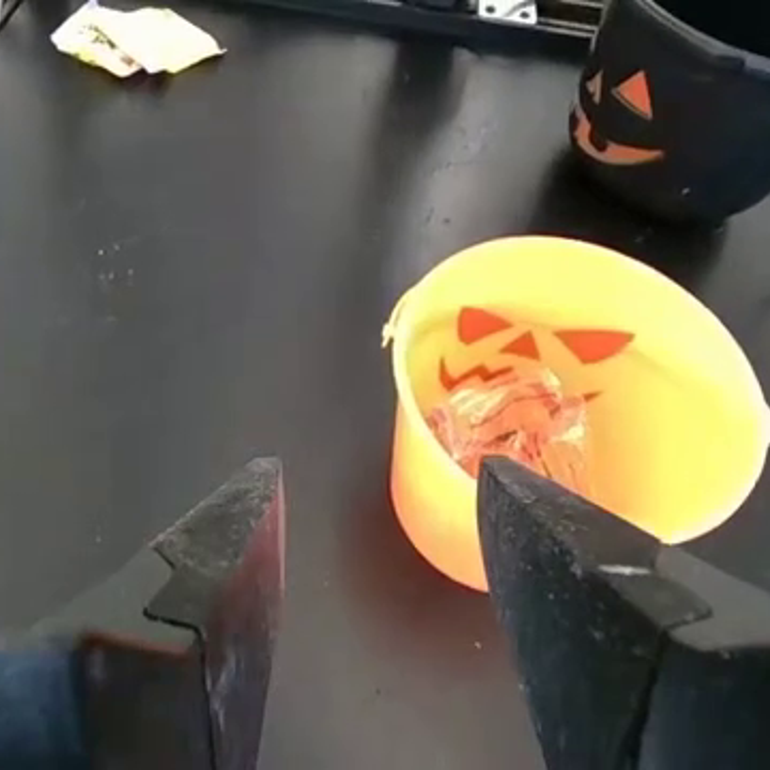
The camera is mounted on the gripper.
> From the tips of the fingers, how far forward along the approach axis is the orange pumpkin-faced cup?
1: 11.8 centimeters
2: 22.9 centimeters
2
> What's the sideways correction so the jaws line up with the orange pumpkin-faced cup?
1: 9.5 centimeters to the right
2: 9.5 centimeters to the left
1
